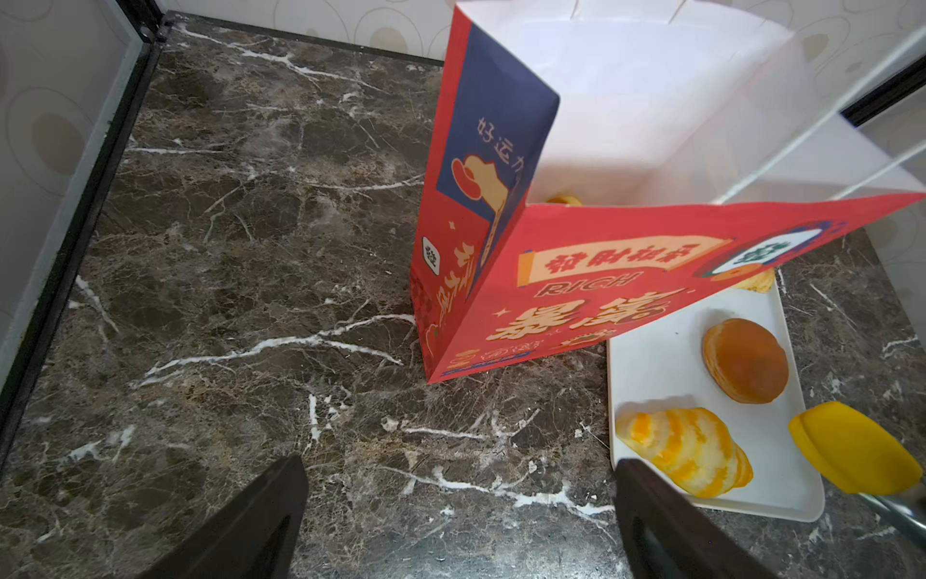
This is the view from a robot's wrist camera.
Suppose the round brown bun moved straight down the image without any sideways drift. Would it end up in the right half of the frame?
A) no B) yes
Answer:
B)
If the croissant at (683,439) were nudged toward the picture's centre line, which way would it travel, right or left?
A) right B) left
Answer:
B)
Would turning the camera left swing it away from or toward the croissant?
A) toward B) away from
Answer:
B)
